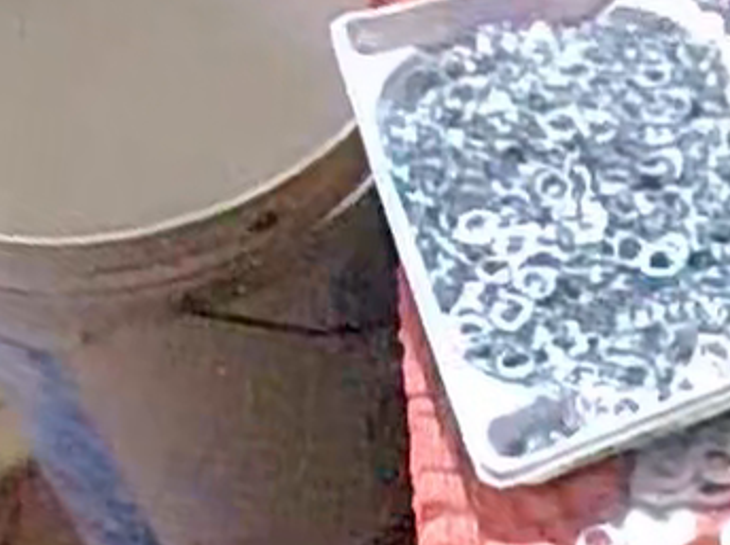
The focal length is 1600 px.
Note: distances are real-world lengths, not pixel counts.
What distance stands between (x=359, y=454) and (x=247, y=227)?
0.17 m

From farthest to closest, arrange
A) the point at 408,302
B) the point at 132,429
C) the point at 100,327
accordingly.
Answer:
1. the point at 132,429
2. the point at 100,327
3. the point at 408,302

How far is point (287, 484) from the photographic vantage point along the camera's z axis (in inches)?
35.97

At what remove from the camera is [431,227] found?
58.6 cm

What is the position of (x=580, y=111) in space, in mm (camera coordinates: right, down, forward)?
(82, -61, 601)

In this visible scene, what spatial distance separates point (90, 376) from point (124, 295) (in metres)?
0.09

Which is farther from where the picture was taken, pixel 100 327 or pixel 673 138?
pixel 100 327

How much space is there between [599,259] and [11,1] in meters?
0.51

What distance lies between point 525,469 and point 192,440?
385mm

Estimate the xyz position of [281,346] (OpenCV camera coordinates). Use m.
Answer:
(-0.042, 0.038, 0.812)

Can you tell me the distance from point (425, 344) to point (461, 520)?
0.07m

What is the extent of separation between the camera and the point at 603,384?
0.54 m

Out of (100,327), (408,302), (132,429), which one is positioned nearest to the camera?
(408,302)

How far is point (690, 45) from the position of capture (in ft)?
2.07

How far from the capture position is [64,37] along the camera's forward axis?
0.96m

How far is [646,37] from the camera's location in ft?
2.09

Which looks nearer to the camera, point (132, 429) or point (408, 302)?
point (408, 302)

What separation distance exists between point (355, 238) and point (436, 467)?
0.830ft

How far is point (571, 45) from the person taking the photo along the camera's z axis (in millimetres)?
634

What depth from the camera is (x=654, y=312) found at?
1.824ft

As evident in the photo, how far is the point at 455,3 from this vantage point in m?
0.66

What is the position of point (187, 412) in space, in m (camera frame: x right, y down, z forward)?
(-0.094, 0.075, 0.858)
